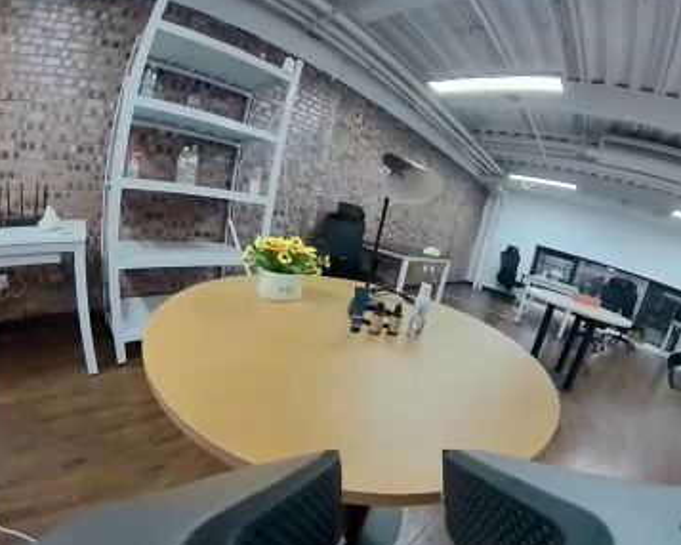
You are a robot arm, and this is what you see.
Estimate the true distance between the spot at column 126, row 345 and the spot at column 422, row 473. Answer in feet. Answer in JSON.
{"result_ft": 6.9}
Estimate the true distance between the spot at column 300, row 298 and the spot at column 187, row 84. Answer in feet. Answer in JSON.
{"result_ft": 7.0}
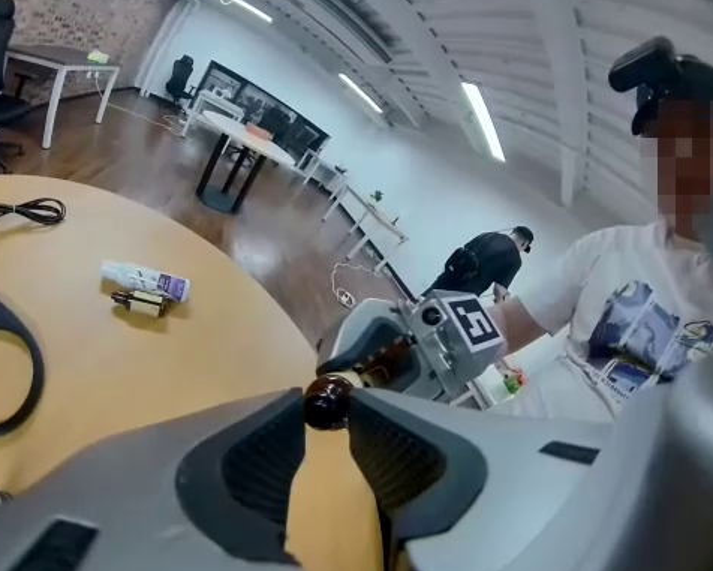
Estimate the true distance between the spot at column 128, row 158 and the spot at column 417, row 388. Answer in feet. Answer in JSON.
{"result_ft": 9.8}
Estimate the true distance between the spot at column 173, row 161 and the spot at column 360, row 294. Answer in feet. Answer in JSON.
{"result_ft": 9.6}
